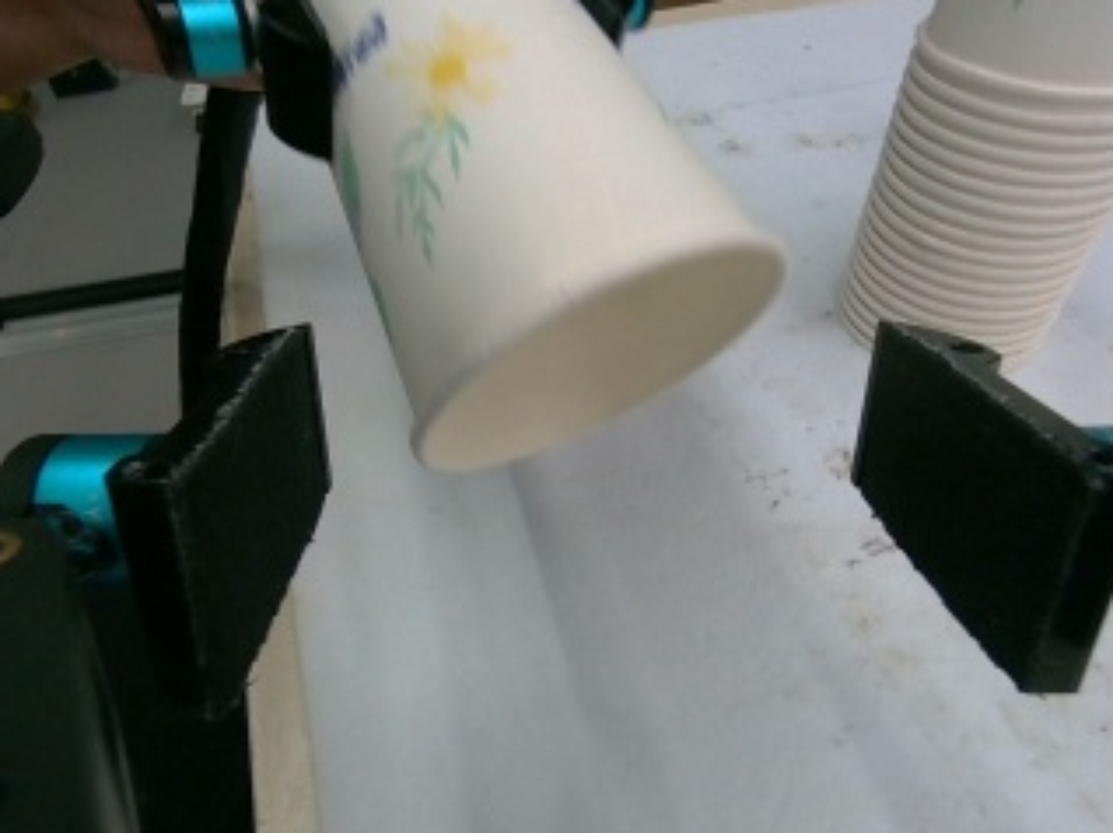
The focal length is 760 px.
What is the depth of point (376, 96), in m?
0.117
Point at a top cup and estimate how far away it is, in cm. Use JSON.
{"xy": [1076, 40], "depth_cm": 19.1}
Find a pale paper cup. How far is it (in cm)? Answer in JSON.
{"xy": [572, 264], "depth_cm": 9.6}
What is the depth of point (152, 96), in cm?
213.8
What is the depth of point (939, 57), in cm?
21.6
